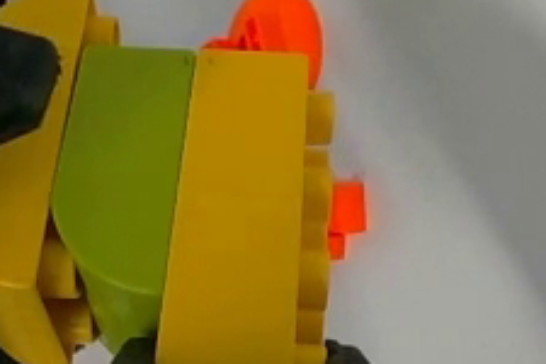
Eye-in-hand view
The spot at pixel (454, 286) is 0mm above the table.
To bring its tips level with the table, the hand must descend 123mm.
